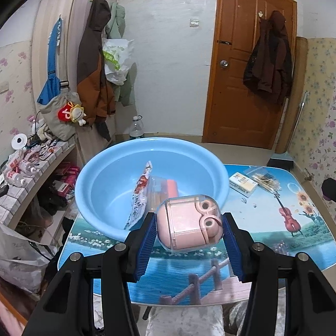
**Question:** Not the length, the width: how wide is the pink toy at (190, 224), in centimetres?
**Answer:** Approx. 4.4 cm.

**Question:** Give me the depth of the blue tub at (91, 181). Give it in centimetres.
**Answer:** Approx. 24.7 cm.

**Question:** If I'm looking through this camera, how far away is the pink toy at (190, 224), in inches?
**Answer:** Approx. 3.9 in.

